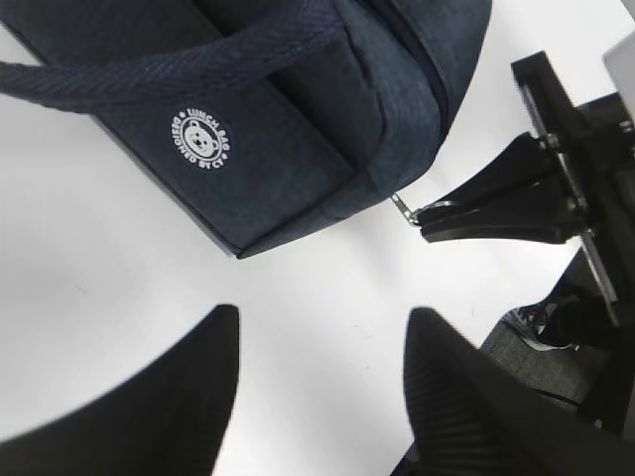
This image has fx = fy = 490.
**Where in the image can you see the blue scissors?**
I don't see the blue scissors anywhere in the frame.

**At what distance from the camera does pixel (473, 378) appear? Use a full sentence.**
Seen from the camera, pixel (473, 378) lies at a depth of 3.3 in.

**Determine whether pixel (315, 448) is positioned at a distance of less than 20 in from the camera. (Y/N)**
Y

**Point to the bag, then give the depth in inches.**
(279, 149), 8.7 in

